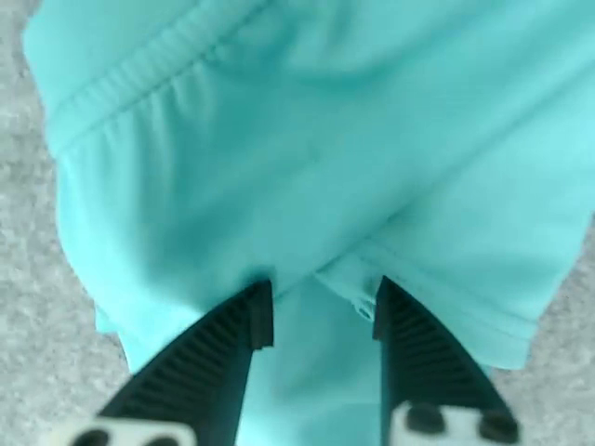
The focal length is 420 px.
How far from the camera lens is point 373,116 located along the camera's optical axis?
0.121 metres

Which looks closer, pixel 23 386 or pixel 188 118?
pixel 188 118

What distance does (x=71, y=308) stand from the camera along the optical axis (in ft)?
0.531

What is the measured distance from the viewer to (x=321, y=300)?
5.46 inches

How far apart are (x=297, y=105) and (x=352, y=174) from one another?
26mm

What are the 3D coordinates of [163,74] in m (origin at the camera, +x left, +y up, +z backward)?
(0.037, 0.042, -0.117)

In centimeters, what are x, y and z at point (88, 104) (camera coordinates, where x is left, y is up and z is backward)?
(5.8, 3.4, -11.9)

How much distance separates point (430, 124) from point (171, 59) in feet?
0.246

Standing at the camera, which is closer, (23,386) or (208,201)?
(208,201)

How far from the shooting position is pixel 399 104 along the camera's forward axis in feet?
0.394

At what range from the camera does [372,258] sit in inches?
5.35

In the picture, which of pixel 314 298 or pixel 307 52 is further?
pixel 314 298

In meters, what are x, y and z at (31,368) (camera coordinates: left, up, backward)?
(0.109, -0.060, -0.173)

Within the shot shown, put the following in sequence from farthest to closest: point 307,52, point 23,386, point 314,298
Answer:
1. point 23,386
2. point 314,298
3. point 307,52

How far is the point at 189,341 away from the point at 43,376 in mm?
114

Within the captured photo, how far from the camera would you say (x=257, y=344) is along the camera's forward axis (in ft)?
0.398

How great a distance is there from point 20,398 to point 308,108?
17.3 cm

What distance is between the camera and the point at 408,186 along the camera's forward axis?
12.7 centimetres

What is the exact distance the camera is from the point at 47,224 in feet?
0.480

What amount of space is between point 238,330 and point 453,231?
75 mm

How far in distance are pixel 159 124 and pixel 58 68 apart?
0.111 feet

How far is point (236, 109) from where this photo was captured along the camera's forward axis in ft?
0.399

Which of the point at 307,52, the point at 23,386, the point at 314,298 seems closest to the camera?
the point at 307,52
